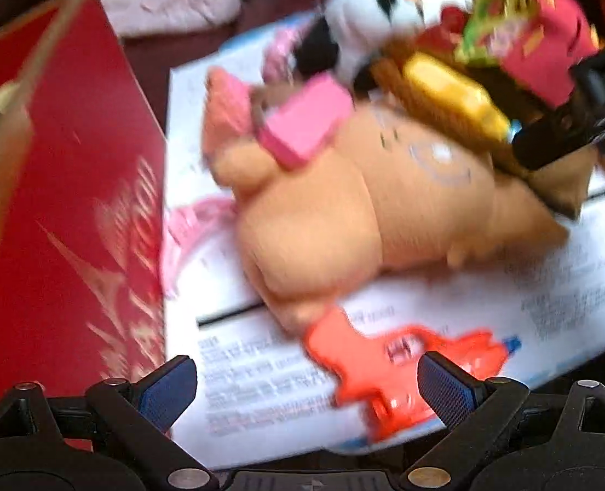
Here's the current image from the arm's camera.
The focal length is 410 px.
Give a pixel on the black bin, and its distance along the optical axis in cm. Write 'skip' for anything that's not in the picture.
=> skip
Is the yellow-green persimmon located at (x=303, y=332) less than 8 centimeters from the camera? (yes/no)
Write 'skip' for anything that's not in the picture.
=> skip
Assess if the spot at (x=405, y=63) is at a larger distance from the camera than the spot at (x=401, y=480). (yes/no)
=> Yes
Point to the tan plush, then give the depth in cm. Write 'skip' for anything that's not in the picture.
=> (x=369, y=214), 23 centimeters
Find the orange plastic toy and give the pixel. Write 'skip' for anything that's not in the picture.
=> (x=393, y=361)
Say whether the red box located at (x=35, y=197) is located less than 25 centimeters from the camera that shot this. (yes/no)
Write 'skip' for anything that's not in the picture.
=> Yes
